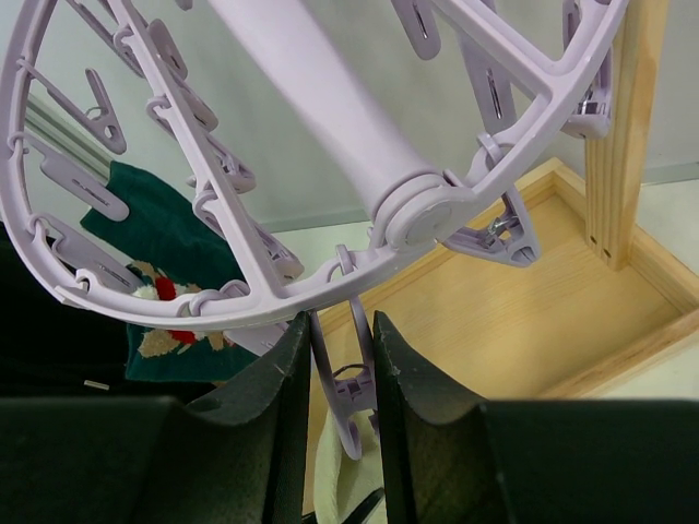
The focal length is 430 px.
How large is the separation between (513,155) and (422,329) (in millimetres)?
418

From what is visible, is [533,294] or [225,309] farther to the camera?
[533,294]

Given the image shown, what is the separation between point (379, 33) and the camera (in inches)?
16.97

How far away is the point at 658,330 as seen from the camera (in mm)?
368

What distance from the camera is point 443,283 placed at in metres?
0.54

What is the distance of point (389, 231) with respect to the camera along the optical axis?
0.12 metres

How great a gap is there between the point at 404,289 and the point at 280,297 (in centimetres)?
42.9

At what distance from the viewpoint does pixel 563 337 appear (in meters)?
0.44

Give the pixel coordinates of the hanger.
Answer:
[421, 209]

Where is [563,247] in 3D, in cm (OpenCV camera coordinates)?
(25.0, -1.8, 49.1)

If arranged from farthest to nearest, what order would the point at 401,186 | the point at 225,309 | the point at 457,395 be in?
the point at 225,309 → the point at 401,186 → the point at 457,395

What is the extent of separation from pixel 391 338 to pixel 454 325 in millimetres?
405

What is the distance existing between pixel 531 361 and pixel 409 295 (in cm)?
16.7

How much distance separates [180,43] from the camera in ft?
1.57

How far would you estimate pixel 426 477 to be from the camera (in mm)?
56

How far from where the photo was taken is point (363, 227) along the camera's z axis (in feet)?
2.13

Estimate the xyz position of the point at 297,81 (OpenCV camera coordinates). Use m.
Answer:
(-0.014, -0.052, 0.123)

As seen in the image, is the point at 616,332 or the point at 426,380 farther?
the point at 616,332
